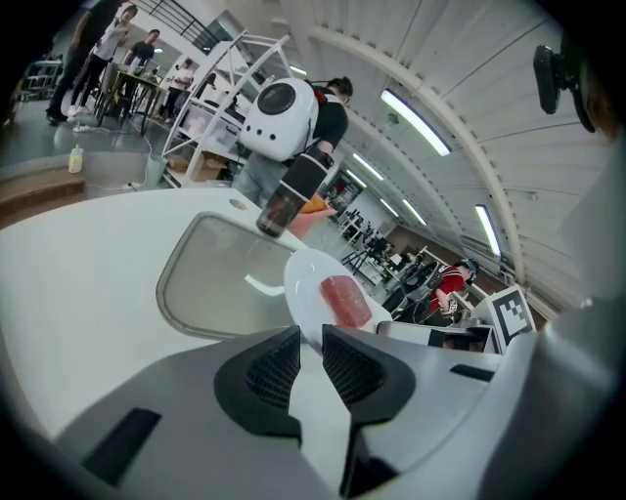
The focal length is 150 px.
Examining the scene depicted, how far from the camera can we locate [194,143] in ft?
3.559

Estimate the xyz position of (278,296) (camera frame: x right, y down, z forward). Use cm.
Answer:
(-5.8, 7.7, 24.8)

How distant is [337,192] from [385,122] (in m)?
2.631

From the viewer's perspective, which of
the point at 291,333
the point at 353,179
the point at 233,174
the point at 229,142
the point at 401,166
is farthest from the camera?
the point at 353,179

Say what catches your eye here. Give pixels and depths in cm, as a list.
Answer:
- tray (209, 283): 17.5 cm
- meat (344, 301): 15.4 cm
- plate (305, 283): 15.1 cm

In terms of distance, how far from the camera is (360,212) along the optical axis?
4706 millimetres

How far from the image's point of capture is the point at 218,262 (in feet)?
0.695

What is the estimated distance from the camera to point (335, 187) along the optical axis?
4.709 metres

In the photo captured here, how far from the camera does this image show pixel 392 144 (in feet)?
8.894

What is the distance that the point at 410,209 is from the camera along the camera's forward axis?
4406mm

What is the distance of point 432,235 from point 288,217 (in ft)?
19.227

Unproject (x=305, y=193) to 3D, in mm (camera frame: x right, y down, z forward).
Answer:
(-15, -142, 346)

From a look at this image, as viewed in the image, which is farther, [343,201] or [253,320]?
[343,201]

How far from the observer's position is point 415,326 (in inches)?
5.41

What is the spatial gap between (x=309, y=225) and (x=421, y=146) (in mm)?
2801

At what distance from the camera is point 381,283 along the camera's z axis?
390.6 centimetres

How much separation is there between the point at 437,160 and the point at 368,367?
3577 millimetres

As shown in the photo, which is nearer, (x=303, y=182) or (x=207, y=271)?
(x=207, y=271)
